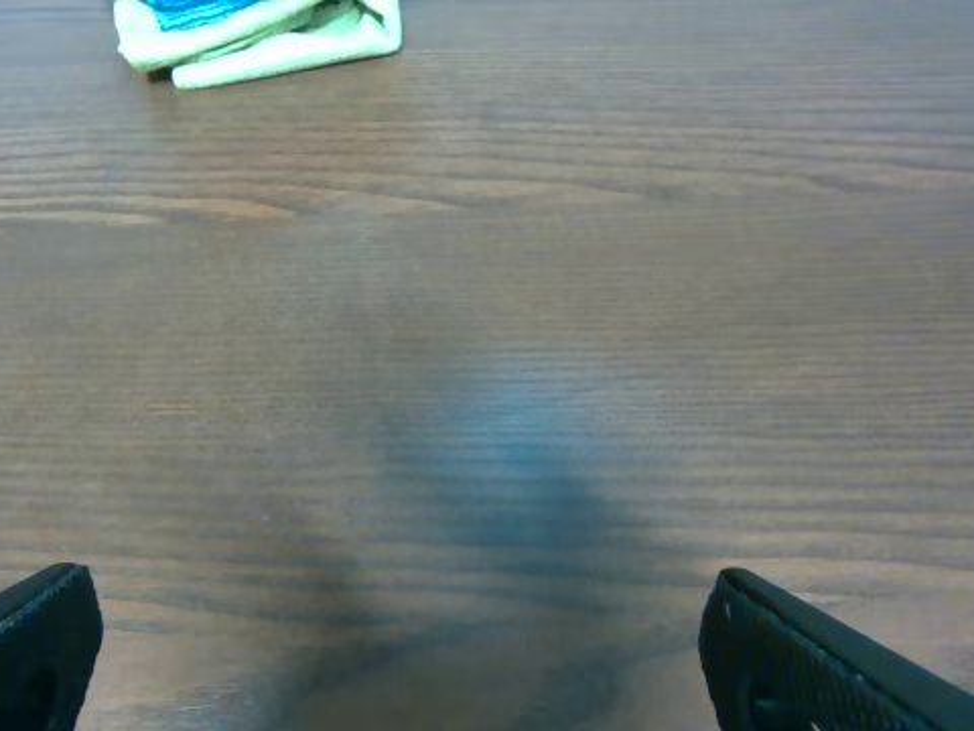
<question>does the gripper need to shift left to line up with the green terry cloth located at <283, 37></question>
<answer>Yes</answer>
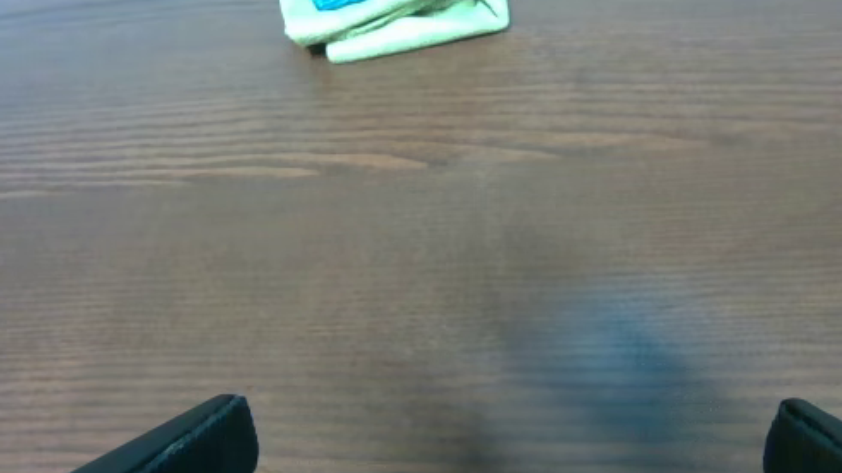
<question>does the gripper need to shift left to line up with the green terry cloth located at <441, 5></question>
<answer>Yes</answer>
